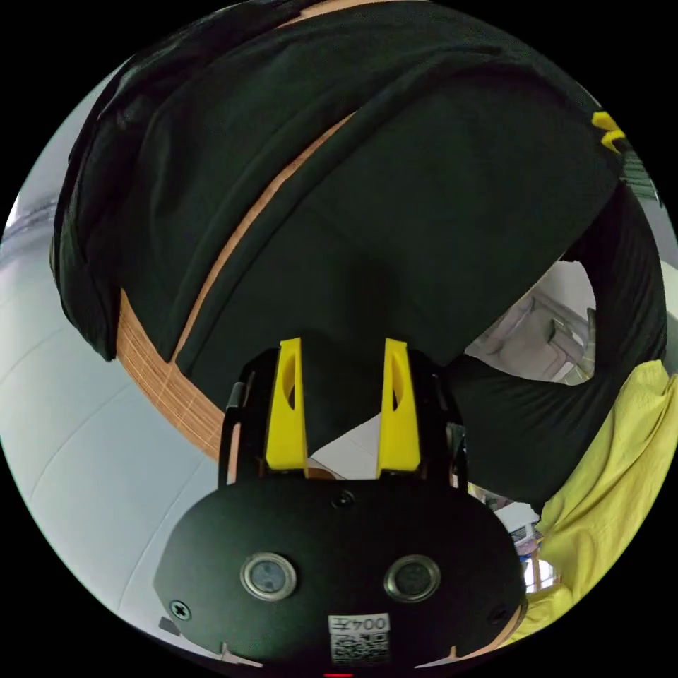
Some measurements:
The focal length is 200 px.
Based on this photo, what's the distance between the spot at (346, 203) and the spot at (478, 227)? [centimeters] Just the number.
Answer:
16.6
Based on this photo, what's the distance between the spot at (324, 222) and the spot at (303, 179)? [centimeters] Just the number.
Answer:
6.4
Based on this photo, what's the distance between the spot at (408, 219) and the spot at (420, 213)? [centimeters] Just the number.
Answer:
1.7
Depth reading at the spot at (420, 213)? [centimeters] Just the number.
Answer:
19.6
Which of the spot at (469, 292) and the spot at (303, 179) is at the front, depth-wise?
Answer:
spot at (303, 179)
